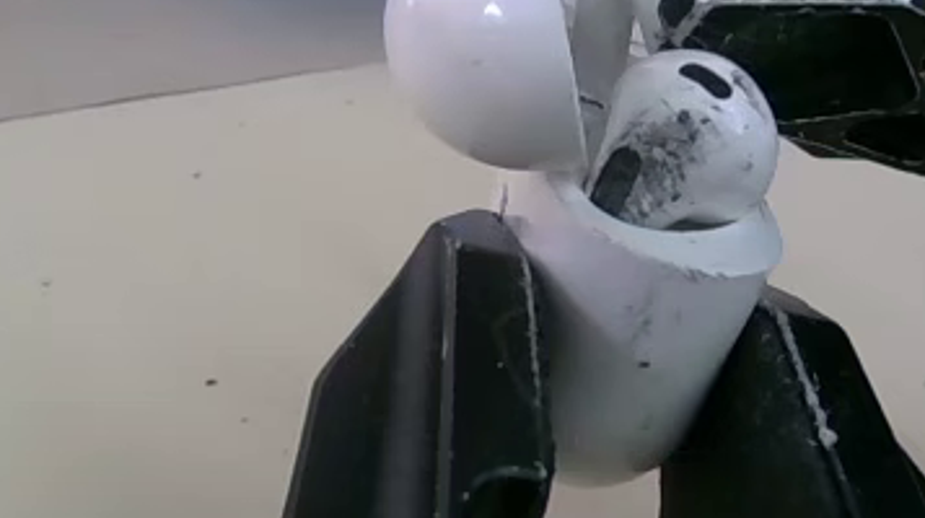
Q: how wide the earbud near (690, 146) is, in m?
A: 0.012 metres
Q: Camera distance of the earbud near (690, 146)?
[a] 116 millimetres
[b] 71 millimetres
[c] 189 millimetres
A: [b]
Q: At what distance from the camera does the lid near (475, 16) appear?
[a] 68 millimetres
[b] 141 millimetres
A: [a]
